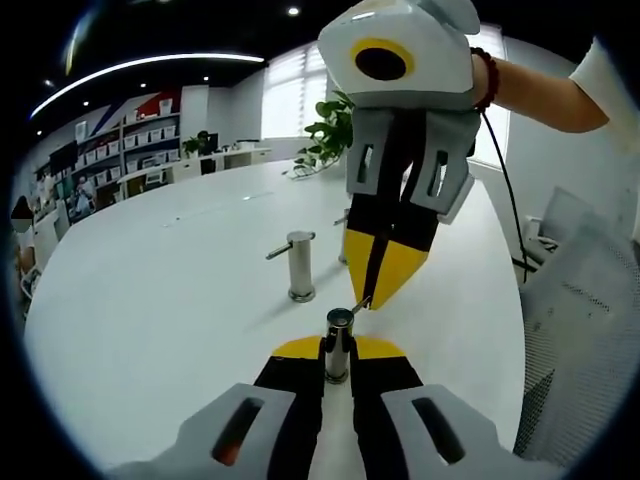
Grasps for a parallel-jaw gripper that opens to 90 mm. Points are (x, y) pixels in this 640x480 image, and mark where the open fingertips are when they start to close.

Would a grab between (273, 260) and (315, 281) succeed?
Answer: Yes

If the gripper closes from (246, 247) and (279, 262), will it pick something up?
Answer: No

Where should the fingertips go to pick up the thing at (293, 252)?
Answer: [[285, 253], [315, 279]]

